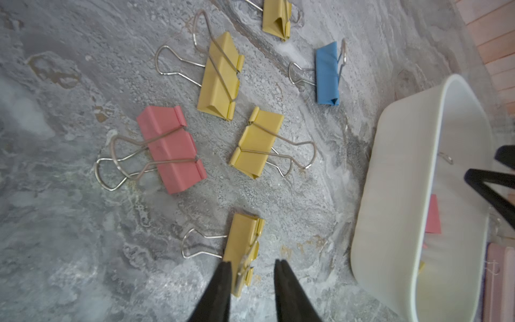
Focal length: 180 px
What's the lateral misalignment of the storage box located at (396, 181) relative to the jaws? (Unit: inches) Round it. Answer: Just about 6 inches right.
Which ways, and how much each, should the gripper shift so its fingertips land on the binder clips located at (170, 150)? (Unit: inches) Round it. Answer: Travel 2 inches left, 2 inches up and 2 inches forward.
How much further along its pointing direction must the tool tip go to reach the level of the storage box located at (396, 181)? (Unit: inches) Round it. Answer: 4 inches more.
